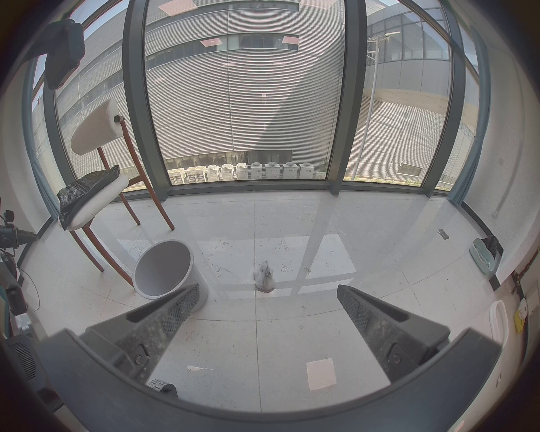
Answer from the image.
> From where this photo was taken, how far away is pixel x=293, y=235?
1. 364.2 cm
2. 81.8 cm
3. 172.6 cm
2
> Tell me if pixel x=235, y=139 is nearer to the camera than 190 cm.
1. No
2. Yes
2
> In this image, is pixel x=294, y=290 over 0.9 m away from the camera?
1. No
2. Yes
1
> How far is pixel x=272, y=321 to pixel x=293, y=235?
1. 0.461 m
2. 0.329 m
1
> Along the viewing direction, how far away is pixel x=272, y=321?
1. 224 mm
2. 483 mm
2
